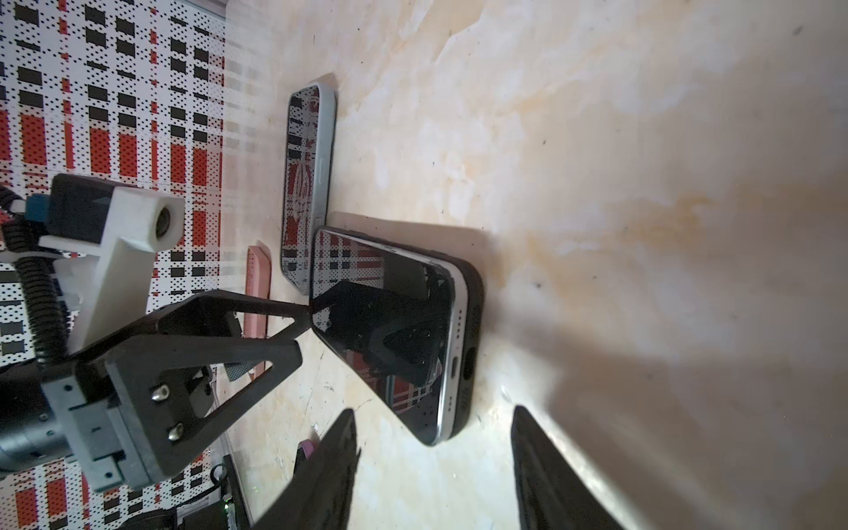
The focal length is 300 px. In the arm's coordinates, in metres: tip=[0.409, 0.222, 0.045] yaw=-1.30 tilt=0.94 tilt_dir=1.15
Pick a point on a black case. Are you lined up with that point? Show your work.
Black case: at (475, 321)
Going straight down, the gripper lands at: (487, 399)
Error right in the picture ≈ 0.000 m
Error up in the picture ≈ 0.029 m
Picture right, in the arm's axes = (cos(yaw), sin(yaw)) = (cos(-1.30), sin(-1.30)) = (0.267, -0.964)
Picture up, in the arm's axes = (-sin(yaw), cos(yaw)) = (0.964, 0.267)
Move = error right × picture right + error up × picture up = 0.000 × (0.267, -0.964) + 0.029 × (0.964, 0.267) = (0.028, 0.008) m
Target = tip + move = (0.409, 0.222) + (0.028, 0.008) = (0.437, 0.230) m
Length of the move = √(0.028² + 0.008²) = 0.029 m
Lined up (within 0.02 m)? 0.029 ≥ 0.02, so no
